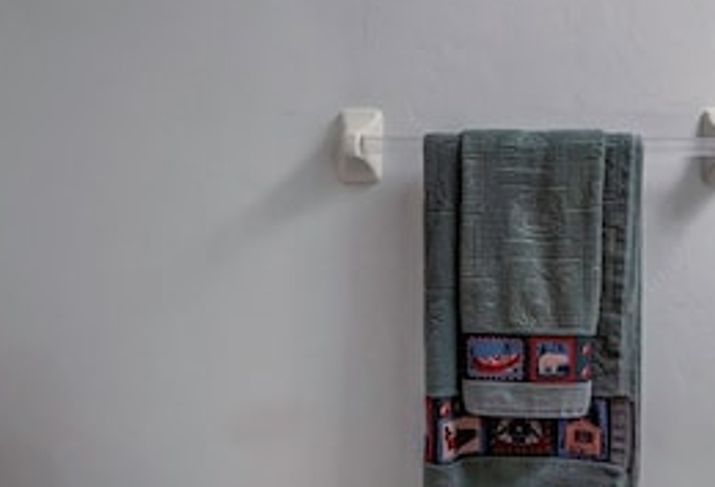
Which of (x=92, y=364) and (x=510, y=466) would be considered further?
(x=92, y=364)

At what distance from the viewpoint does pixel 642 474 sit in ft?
4.10

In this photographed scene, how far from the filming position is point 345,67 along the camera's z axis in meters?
1.30

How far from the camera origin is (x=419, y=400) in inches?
52.1

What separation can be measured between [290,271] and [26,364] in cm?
52

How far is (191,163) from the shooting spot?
1.37 m

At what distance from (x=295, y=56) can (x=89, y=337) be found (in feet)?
2.08

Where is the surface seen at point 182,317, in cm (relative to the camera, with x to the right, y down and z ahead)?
(-30, 12, 140)

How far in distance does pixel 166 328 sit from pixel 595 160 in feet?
2.71

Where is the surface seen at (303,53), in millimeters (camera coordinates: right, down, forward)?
(-87, -348, 1309)

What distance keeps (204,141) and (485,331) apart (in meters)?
0.61

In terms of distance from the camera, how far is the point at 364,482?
4.45 ft

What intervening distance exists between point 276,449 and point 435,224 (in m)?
0.51

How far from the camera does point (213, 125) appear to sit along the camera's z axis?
1.36m

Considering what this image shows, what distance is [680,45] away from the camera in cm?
115

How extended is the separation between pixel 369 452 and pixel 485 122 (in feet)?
2.05

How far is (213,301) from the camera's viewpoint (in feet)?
4.55

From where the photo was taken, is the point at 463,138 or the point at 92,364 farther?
the point at 92,364

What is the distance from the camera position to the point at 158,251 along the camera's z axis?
1403 mm

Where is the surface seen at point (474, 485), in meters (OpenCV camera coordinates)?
(0.21, 0.40, 1.24)
